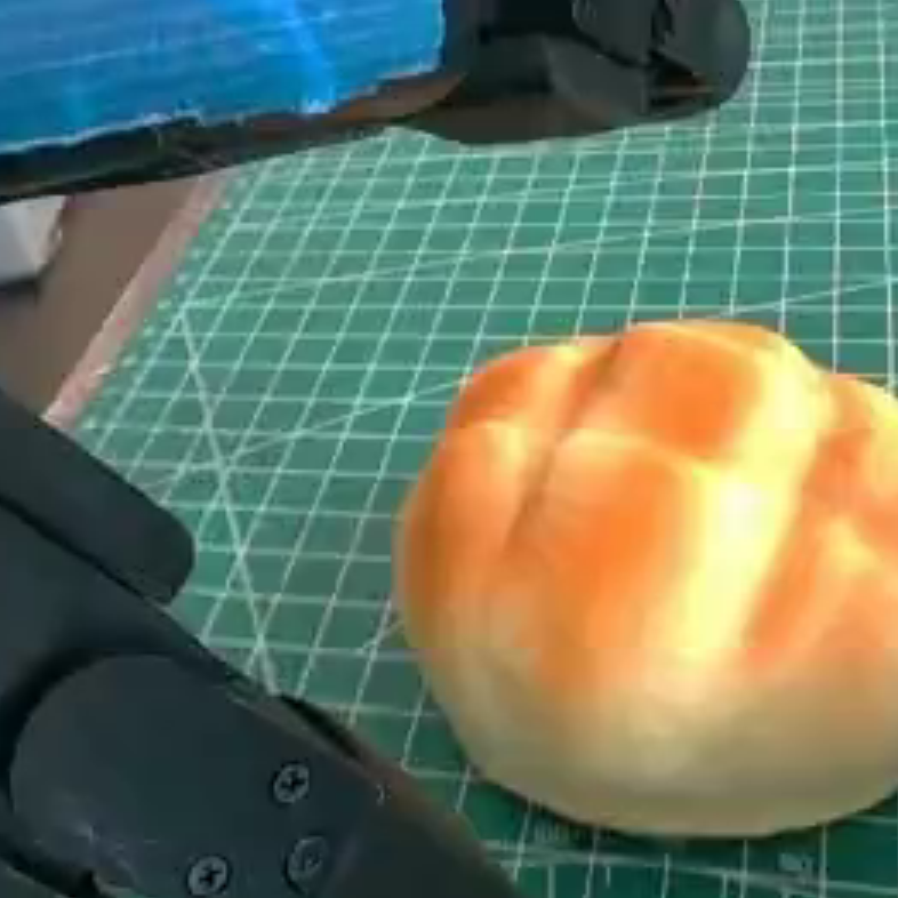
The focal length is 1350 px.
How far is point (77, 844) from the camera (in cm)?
8.3
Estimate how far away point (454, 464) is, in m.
0.17
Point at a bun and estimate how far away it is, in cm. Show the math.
Pixel: (700, 563)
Opposite edges: (700, 320), (700, 838)
Span in the image = 838 - 320 = 518 px
Actual span ~ 6.5 cm
Distance = focal length * actual span / span in the image = 1350 * 6.5 / 518 = 16.9 cm
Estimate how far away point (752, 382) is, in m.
0.17
